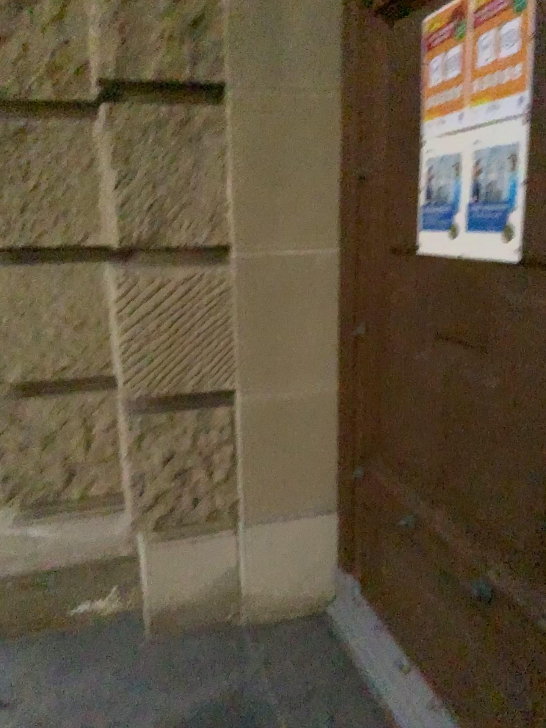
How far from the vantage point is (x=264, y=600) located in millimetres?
2391

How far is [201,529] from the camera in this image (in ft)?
7.59

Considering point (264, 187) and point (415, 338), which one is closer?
point (415, 338)

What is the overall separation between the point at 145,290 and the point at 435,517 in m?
1.15

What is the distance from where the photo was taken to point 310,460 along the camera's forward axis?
2293 mm

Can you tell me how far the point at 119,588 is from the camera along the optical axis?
2.46 metres

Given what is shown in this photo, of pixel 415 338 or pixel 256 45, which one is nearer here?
pixel 415 338

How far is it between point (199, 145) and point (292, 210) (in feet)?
1.23

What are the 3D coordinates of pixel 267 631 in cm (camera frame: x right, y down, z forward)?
(-2, 106, 234)

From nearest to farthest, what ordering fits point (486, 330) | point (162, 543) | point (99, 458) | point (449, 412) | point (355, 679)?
point (486, 330)
point (449, 412)
point (355, 679)
point (162, 543)
point (99, 458)

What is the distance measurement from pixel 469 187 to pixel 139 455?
1.39 metres

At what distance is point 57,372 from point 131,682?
1.15 metres

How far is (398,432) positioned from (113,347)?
98cm

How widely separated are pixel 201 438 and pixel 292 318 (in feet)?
1.78

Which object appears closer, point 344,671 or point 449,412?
point 449,412

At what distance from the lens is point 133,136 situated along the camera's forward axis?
1.91 m

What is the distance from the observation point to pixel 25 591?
2.39 meters

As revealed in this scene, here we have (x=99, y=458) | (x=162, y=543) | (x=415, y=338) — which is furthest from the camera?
(x=99, y=458)

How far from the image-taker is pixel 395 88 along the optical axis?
1.77 meters

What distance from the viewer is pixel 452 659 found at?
1702mm

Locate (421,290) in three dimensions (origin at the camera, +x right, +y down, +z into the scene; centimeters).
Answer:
(43, -19, 174)

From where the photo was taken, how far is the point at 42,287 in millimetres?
2271

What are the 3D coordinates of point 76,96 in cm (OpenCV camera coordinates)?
(-70, -93, 216)
